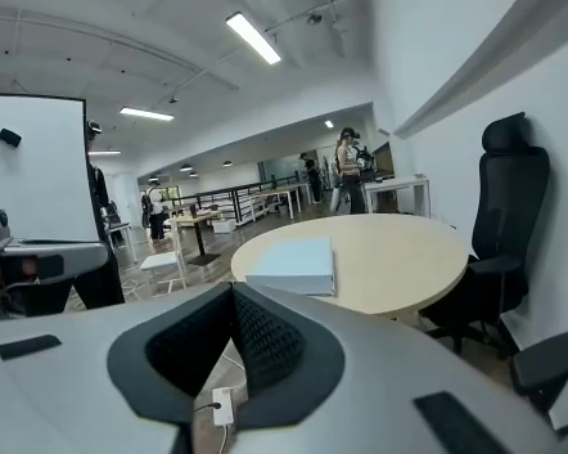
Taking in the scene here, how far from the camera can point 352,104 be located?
10.437 ft

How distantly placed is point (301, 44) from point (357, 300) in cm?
383.6

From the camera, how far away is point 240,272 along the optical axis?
0.742m

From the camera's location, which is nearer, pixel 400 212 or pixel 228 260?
pixel 228 260

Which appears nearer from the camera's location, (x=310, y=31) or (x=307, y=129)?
(x=310, y=31)

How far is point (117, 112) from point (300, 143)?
5.370m

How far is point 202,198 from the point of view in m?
5.322

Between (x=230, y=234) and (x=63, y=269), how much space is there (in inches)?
165.94

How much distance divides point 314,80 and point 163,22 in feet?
9.469

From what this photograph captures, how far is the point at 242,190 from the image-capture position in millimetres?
5492

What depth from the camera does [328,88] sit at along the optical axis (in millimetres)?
3206

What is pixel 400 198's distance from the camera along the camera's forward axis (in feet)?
11.979

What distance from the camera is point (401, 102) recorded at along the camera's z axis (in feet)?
6.691

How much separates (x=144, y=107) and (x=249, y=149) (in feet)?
10.901

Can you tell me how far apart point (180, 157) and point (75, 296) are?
448.8 cm

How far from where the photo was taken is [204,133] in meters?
4.378

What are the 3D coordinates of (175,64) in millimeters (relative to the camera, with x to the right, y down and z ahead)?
(-1719, -2743, 2213)

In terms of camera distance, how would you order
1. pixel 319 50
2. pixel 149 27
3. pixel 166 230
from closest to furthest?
1. pixel 149 27
2. pixel 319 50
3. pixel 166 230

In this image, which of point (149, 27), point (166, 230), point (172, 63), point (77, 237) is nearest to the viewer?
point (77, 237)

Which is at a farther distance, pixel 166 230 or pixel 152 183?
pixel 166 230

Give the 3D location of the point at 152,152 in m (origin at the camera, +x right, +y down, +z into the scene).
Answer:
(-4.262, -2.377, 5.043)

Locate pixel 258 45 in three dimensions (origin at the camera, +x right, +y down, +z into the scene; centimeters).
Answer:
(-18.4, -228.7, 182.3)

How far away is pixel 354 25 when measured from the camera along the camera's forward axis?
1.960 m
